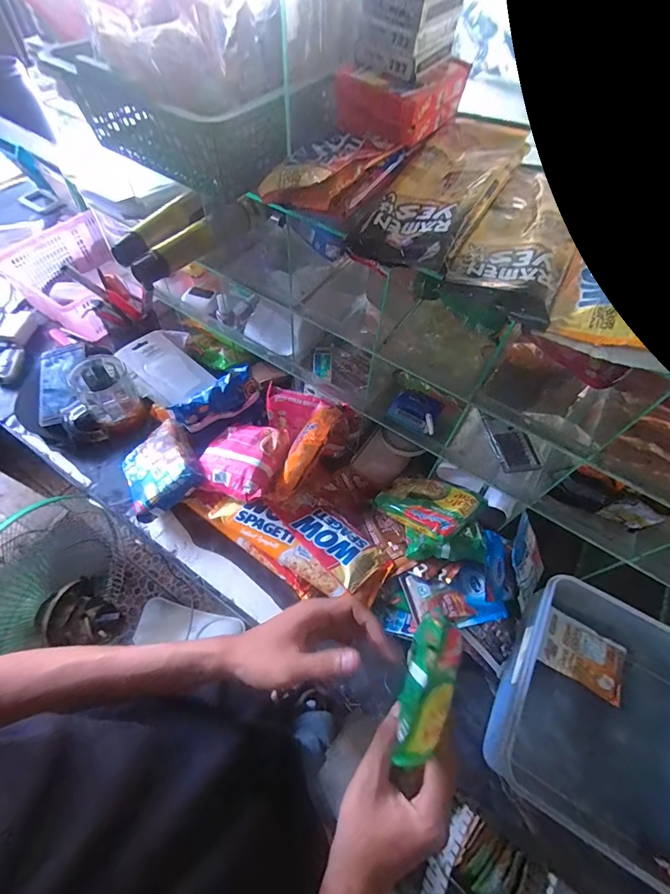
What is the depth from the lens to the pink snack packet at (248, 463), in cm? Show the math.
Edges: (199, 463), (284, 463)
Real span across the line of sight ≈ 12.5 cm
Span in pixels = 284 - 199 = 85 px
Focal length ≈ 390 px
Depth = focal length * real span / span in pixels = 390 * 12.5 / 85 = 57.4 cm
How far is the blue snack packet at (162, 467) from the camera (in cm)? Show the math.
Edges: (168, 413), (141, 522)
Real span across the line of sight ≈ 17.0 cm
Span in pixels = sqrt((168 - 141)^2 + (522 - 413)^2) = 112 px
Depth = focal length * real span / span in pixels = 390 * 17.0 / 112 = 59.2 cm
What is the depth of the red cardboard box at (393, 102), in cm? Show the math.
Edges: (333, 94), (467, 79)
Real span across the line of sight ≈ 14.5 cm
Span in pixels = sqrt((467 - 333)^2 + (94 - 79)^2) = 135 px
Depth = focal length * real span / span in pixels = 390 * 14.5 / 135 = 41.9 cm
